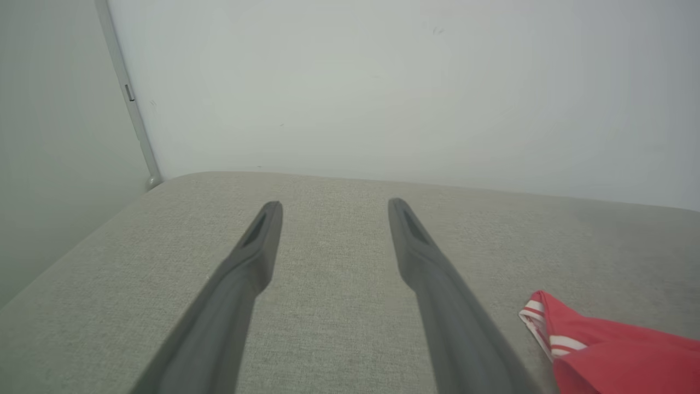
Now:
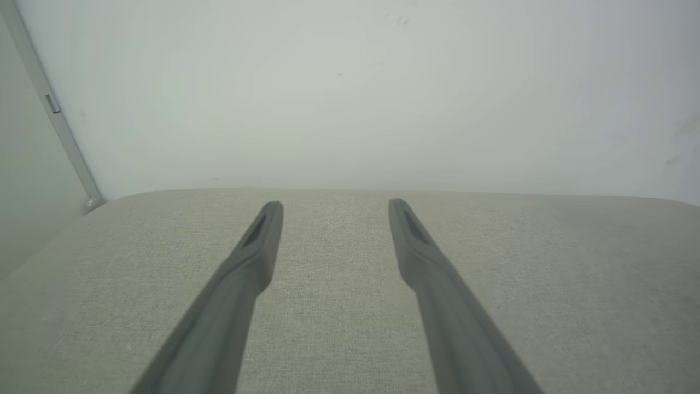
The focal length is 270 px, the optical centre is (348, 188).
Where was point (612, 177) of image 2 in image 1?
[639, 195]
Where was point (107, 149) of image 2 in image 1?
[170, 135]
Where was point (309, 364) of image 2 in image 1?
[343, 308]
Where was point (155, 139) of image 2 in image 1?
[211, 129]
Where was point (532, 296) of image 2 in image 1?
[538, 282]
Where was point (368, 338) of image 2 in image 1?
[392, 295]
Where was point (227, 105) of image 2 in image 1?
[276, 103]
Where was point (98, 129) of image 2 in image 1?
[165, 117]
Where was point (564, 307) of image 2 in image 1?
[566, 293]
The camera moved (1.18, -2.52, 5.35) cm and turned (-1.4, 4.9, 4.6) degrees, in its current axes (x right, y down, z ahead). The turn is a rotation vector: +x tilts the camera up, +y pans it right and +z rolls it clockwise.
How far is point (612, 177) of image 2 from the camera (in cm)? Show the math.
Same point in image 1: (639, 195)
Lens distortion: too large to triangulate
Depth ≈ 63.9 cm
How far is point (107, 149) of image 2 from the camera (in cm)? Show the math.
Same point in image 1: (170, 135)
Lens distortion: too large to triangulate
Depth ≈ 56.7 cm
